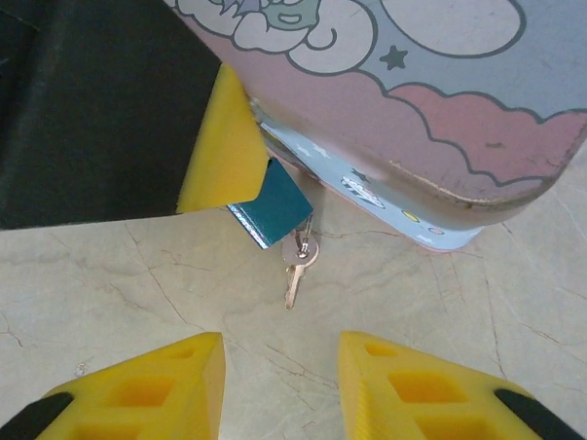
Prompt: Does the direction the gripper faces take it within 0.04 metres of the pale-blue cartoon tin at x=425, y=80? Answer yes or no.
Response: no

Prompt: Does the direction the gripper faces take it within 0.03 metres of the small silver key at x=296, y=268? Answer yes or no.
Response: yes

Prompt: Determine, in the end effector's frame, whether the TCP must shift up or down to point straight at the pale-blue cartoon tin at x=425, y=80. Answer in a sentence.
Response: For pointing at the pale-blue cartoon tin at x=425, y=80, the required vertical shift in the end effector's frame is up.

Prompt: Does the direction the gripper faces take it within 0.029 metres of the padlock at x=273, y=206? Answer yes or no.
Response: yes

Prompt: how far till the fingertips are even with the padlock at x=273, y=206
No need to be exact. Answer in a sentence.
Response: Only counting the approach direction, the padlock at x=273, y=206 is forward of the fingertip plane by 5 centimetres.

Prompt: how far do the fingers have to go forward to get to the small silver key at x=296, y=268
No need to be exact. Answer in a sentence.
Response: In the gripper's forward direction, the gap from the tips to the small silver key at x=296, y=268 measures 6 centimetres.

